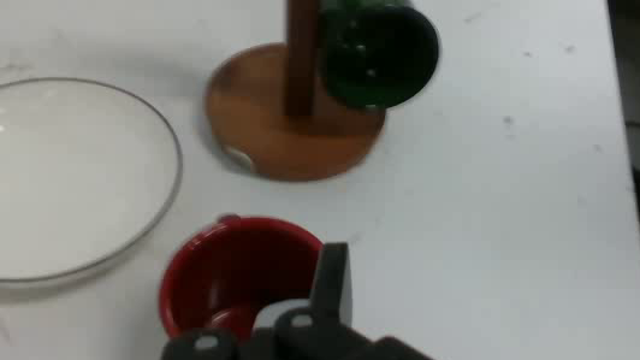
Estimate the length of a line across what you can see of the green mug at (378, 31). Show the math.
True size ~ 8.0 cm
Edge pixels: (321, 31), (436, 31)
Apparent size = 436 - 321 = 115 px
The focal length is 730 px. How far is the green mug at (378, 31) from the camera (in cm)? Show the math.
Distance from the camera = focal length * true size / apparent size = 730 * 8.0 / 115 = 50.8 cm
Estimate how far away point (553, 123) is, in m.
0.65
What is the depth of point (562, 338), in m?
0.50
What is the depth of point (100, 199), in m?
0.52
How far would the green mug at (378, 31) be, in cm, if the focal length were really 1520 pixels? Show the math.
Distance from the camera = focal length * true size / apparent size = 1520 * 8.0 / 115 = 105.7 cm
